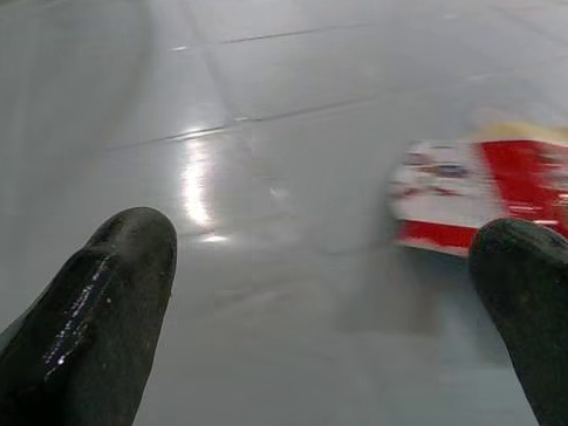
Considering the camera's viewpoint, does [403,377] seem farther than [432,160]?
No

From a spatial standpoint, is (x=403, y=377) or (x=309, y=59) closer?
(x=403, y=377)

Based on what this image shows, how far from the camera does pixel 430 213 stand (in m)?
0.19

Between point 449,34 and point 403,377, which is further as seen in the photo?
point 449,34

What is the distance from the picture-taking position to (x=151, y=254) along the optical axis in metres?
0.09

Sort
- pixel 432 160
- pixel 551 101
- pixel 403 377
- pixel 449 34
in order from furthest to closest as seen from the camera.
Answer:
pixel 449 34 > pixel 551 101 > pixel 432 160 > pixel 403 377

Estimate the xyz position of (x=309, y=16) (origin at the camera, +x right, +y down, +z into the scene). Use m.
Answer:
(0.023, -0.173, 0.412)

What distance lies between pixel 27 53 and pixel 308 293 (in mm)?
259

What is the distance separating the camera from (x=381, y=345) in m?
0.16

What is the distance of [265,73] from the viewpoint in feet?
1.03

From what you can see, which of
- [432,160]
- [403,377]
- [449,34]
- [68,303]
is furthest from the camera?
[449,34]

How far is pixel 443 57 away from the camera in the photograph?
36.5 centimetres

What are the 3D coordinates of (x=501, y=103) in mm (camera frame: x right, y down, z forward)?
(145, -73, 312)

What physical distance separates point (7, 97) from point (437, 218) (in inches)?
9.32

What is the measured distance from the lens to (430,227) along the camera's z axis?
0.600 ft

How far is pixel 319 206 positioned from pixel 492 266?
121 millimetres

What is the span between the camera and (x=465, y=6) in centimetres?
48.2

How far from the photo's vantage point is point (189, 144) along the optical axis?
0.794ft

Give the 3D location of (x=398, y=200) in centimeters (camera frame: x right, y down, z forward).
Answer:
(4.9, -0.5, 20.4)

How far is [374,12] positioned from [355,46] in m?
0.10

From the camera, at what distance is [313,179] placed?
228mm

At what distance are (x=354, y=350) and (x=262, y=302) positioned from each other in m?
0.04
